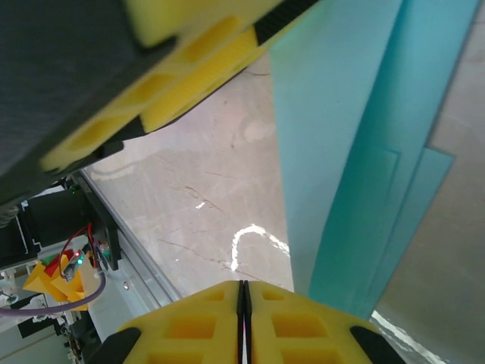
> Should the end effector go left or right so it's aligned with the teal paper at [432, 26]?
right
